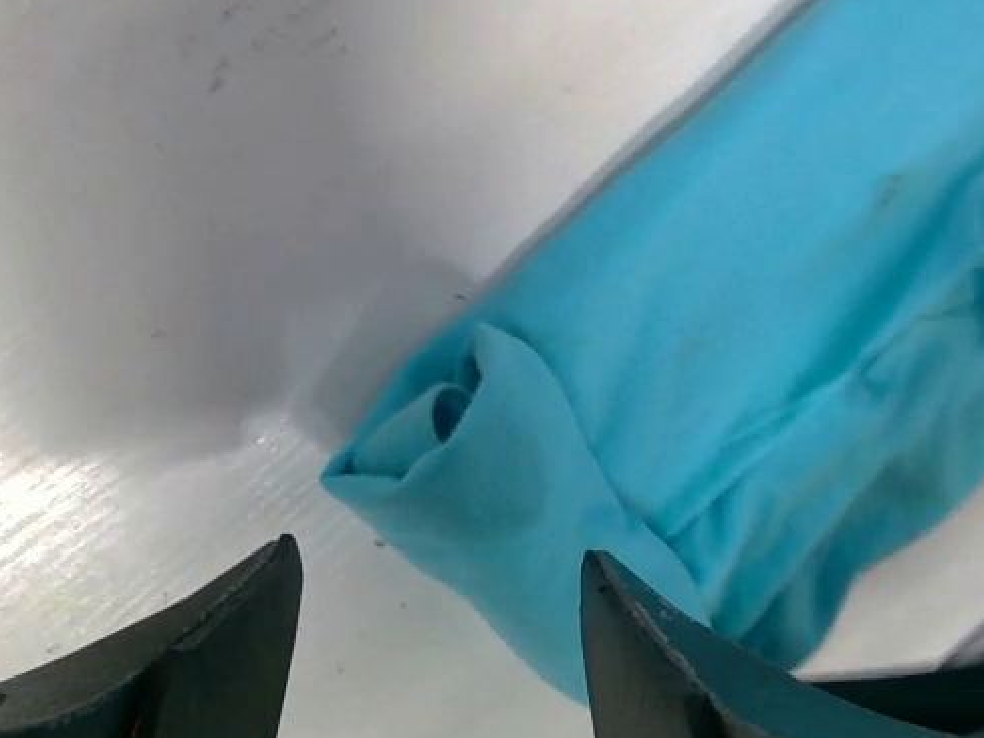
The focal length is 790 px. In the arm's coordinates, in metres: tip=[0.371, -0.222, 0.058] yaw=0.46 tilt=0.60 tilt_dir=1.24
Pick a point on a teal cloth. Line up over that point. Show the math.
Teal cloth: at (793, 333)
Going straight down, the gripper lands at: (402, 516)
Offset right in the image ≈ 0.124 m
Offset up in the image ≈ 0.019 m
Image right, in the arm's axes = (cos(yaw), sin(yaw)) = (cos(0.46), sin(0.46)) = (0.896, 0.444)
Image up, in the arm's axes = (-sin(yaw), cos(yaw)) = (-0.444, 0.896)
Move = offset right × image right + offset up × image up = 0.124 × (0.896, 0.444) + 0.019 × (-0.444, 0.896) = (0.103, 0.072) m
New position = tip + move = (0.371, -0.222) + (0.103, 0.072) = (0.474, -0.150) m
Length of the move = √(0.103² + 0.072²) = 0.126 m
Lined up already (within 0.02 m)? 0.126 ≥ 0.02, so no
